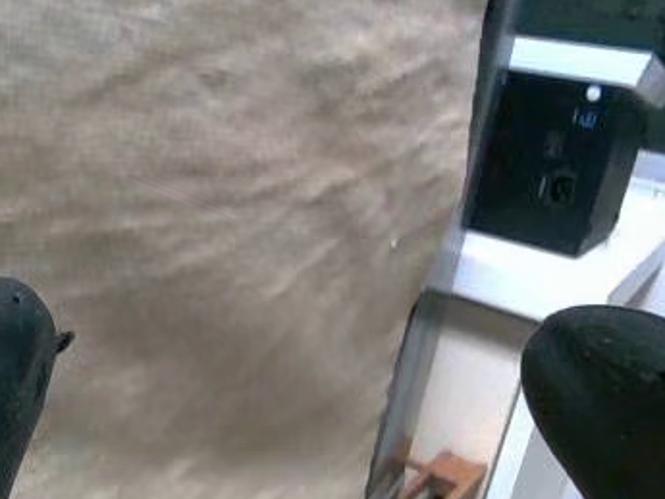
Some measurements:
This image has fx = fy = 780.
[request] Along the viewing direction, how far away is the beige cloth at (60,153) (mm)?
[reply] approximately 152 millimeters
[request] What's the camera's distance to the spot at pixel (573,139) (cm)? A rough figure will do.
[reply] approximately 64 centimeters
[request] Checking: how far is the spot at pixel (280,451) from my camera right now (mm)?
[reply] approximately 292 millimeters
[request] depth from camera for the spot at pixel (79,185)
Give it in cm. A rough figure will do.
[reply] approximately 16 centimeters
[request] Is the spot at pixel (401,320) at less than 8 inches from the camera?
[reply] no
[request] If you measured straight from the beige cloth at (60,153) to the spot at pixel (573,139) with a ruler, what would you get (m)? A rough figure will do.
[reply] approximately 0.55 meters
